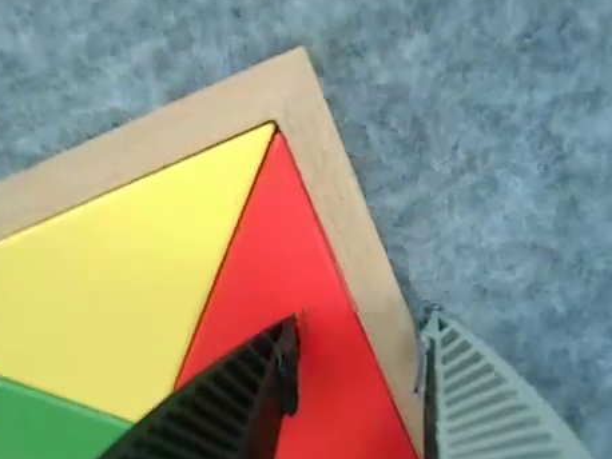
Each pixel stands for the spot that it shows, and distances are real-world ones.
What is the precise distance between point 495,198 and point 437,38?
34 mm

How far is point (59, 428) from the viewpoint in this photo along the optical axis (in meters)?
0.132

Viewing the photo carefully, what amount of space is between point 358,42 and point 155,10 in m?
0.039

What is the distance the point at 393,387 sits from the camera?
0.130 metres

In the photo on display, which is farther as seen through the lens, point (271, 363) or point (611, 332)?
point (611, 332)

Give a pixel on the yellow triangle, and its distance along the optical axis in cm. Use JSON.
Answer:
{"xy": [98, 290], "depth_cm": 12.5}

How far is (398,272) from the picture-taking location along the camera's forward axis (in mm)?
130

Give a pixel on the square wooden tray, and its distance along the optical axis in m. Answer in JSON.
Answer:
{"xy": [337, 183], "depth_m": 0.121}

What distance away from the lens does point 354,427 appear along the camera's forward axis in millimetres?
132

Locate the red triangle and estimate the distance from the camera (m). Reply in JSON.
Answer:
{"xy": [298, 263], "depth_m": 0.123}

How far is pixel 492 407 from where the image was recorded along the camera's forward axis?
93mm

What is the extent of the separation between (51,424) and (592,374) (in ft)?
0.396

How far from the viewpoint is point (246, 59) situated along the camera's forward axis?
0.389 ft

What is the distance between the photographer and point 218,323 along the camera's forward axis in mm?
127

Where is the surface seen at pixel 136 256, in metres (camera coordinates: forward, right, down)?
(0.123, -0.034, 0.006)

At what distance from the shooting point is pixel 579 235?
12.6 centimetres

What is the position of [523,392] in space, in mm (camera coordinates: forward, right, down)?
(96, 35, 26)
